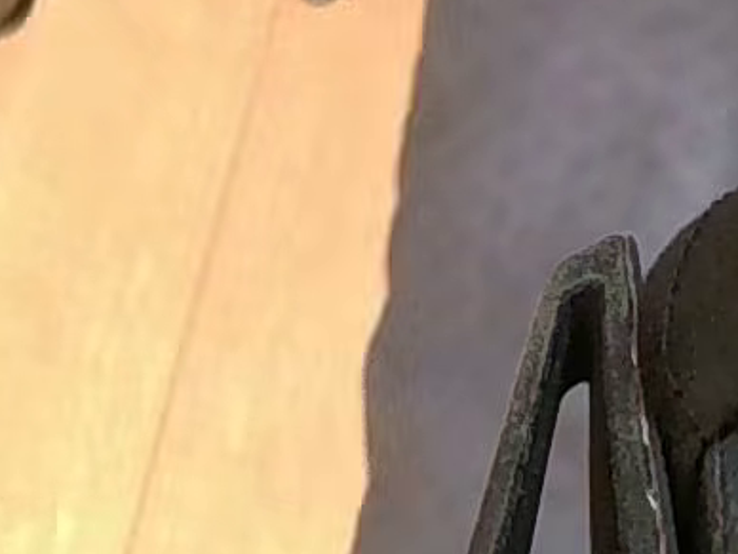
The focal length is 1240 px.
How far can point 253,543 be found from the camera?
79.2 cm

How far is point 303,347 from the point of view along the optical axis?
823 mm

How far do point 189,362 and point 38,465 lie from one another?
0.387 feet

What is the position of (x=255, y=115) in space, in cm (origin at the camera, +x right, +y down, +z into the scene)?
(-7.4, -11.1, 88.2)

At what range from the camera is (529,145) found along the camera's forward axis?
20.5 cm

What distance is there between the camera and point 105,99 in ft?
3.004

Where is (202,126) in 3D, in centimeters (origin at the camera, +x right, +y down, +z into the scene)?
(-11.1, -10.3, 89.1)

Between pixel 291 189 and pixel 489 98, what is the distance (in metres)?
0.646

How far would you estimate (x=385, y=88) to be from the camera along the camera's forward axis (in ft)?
2.856

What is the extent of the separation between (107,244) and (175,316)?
0.075 metres

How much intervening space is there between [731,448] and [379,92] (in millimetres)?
784

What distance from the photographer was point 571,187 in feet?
0.645

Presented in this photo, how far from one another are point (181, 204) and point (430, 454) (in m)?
0.695

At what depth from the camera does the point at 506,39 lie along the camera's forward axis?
21.7 centimetres

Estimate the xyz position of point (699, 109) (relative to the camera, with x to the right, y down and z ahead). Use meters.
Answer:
(0.051, -0.026, 0.187)

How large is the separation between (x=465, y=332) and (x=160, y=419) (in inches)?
25.70

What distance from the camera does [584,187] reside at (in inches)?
7.67

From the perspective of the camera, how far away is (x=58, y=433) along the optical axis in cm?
84.9
